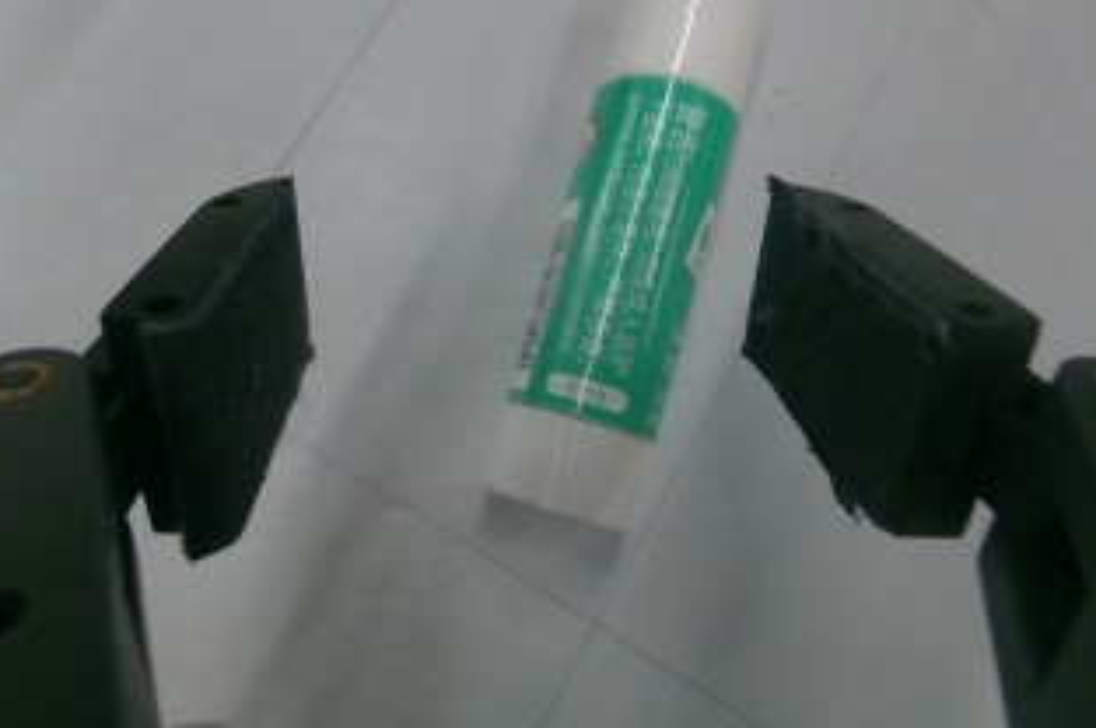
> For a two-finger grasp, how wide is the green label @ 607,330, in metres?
0.02 m
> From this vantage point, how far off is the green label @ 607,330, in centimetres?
12 cm
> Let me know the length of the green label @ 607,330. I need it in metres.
0.06 m
